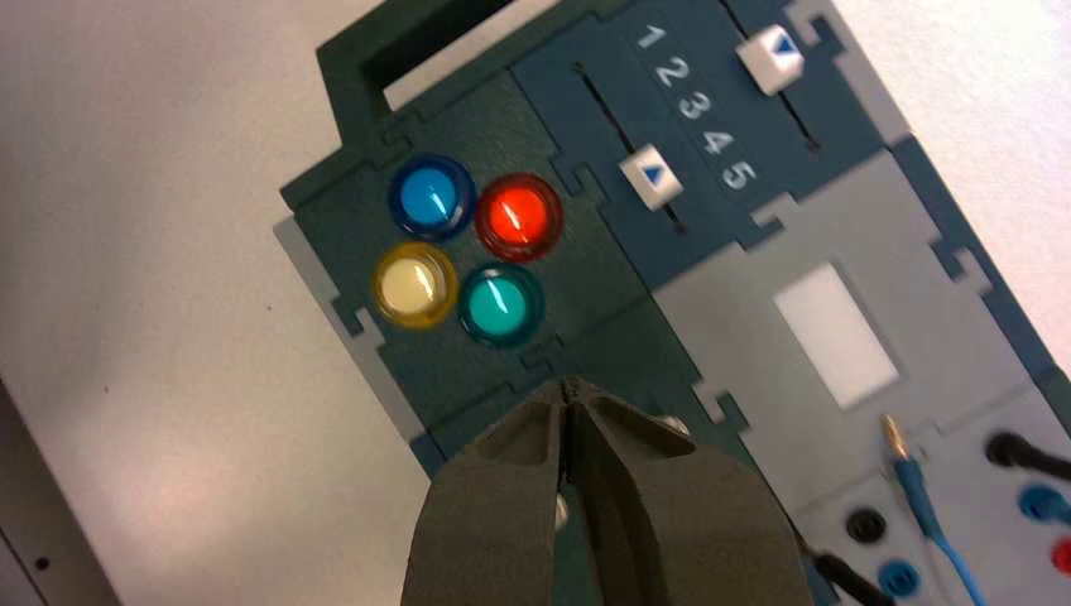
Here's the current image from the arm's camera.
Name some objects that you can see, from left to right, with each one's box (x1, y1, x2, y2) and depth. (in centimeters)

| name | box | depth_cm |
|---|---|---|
| blue probe plug | [882, 414, 986, 606] | 18.5 |
| black cable plug | [985, 432, 1071, 481] | 18.8 |

